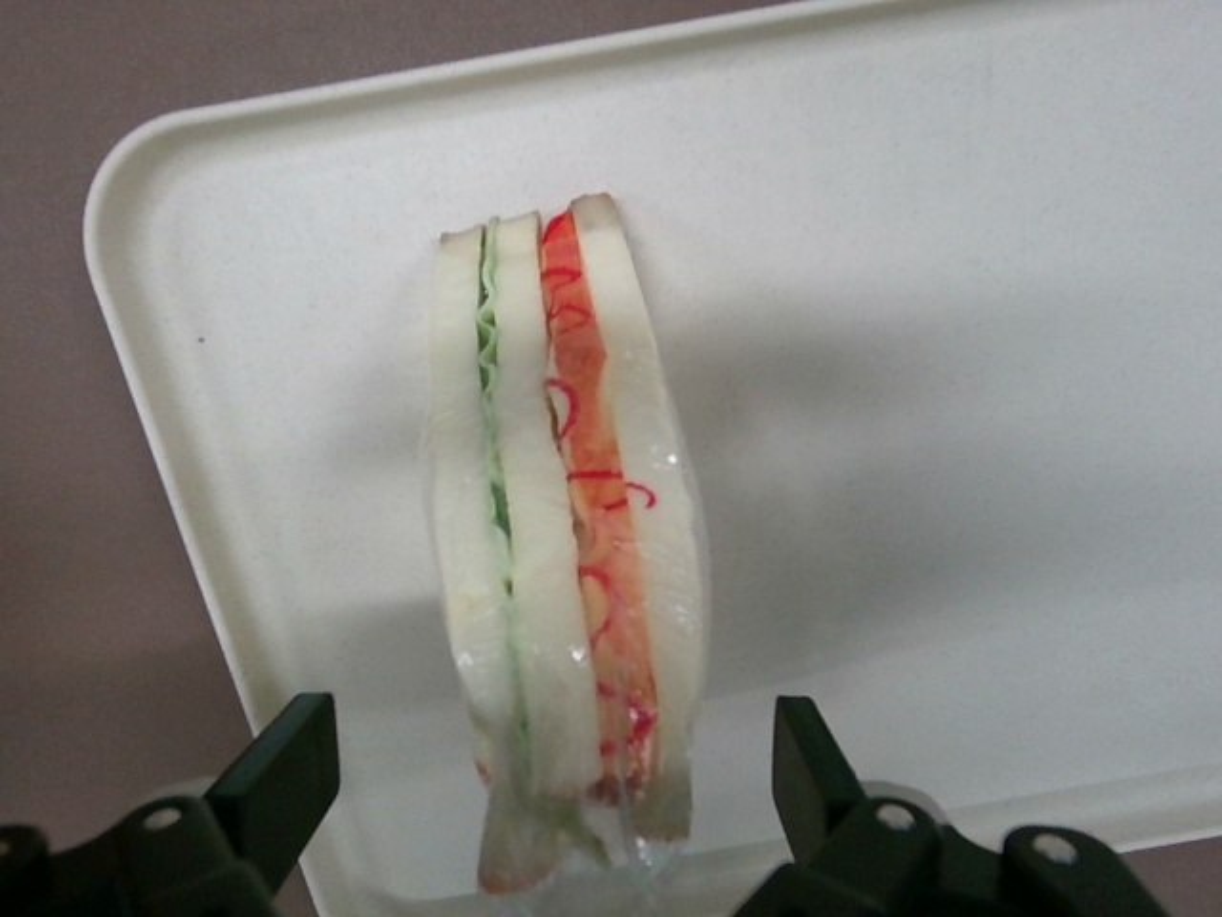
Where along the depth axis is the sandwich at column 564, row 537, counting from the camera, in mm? 138 millimetres
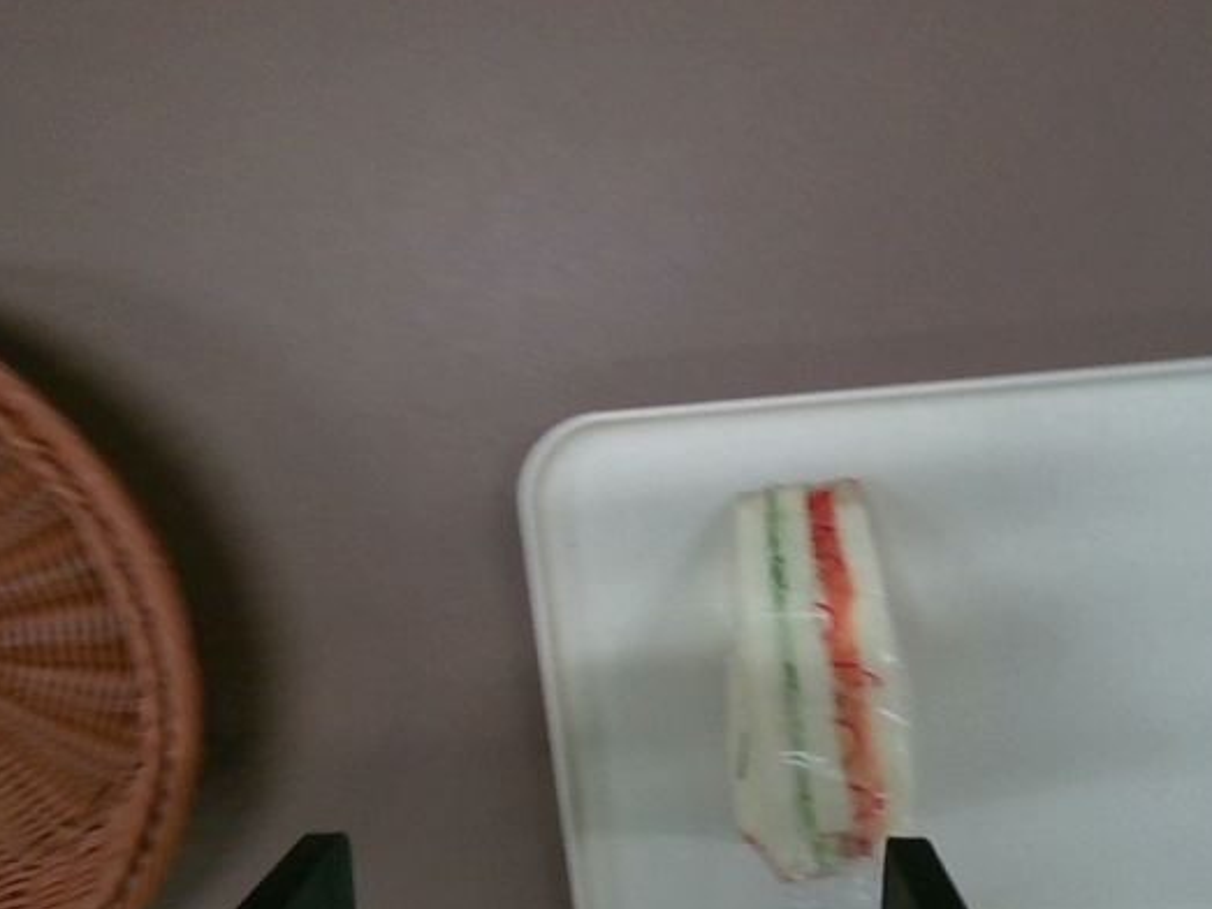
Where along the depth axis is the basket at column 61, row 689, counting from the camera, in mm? 359 millimetres
